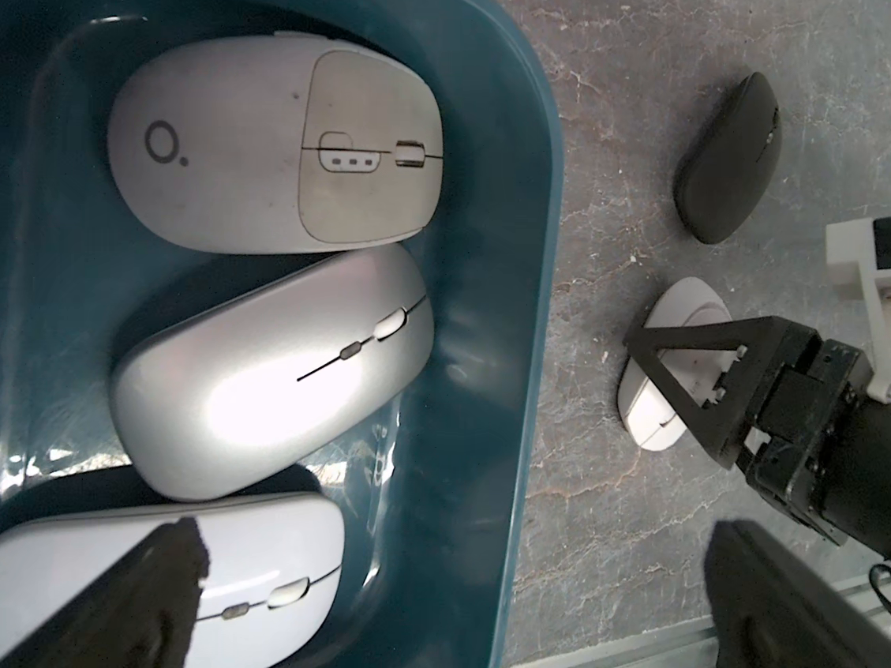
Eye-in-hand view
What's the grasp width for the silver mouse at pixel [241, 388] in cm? About 5.6 centimetres.
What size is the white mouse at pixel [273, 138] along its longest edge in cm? About 10.4 centimetres.
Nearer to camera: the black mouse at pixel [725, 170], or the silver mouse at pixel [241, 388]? The silver mouse.
